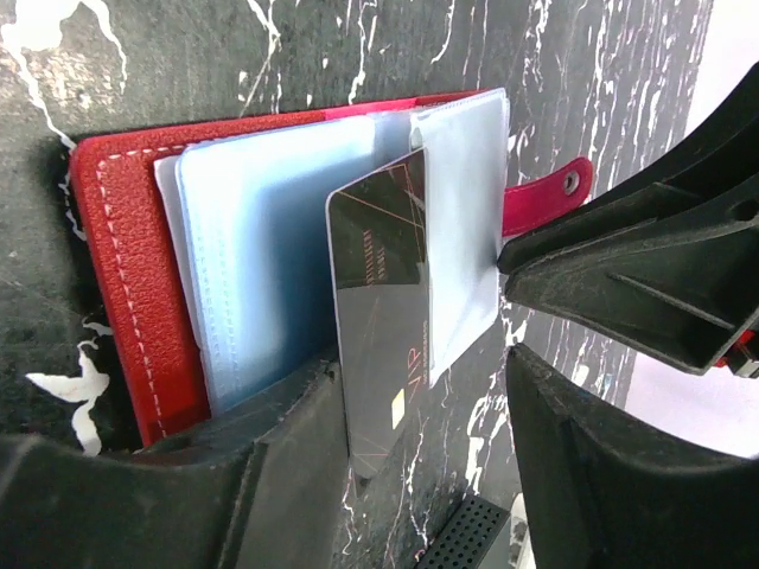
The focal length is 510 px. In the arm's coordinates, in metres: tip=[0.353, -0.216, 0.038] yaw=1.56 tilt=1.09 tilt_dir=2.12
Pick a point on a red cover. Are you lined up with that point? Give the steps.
Red cover: pixel (113, 159)
Going straight down, the gripper lands at: (409, 344)
Gap right in the picture ≈ -0.066 m
Gap up in the picture ≈ 0.060 m
Picture right, in the arm's axes = (cos(yaw), sin(yaw)) = (cos(1.56), sin(1.56)) = (0.011, 1.000)
Picture up, in the arm's axes = (-sin(yaw), cos(yaw)) = (-1.000, 0.011)
Move = gap right × picture right + gap up × picture up = -0.066 × (0.011, 1.000) + 0.060 × (-1.000, 0.011) = (-0.061, -0.065) m
Target = tip + move = (0.353, -0.216) + (-0.061, -0.065) = (0.292, -0.281) m
Length of the move = √((-0.061)² + (-0.065)²) = 0.089 m
Lined up (within 0.02 m)? 0.089 ≥ 0.02, so no
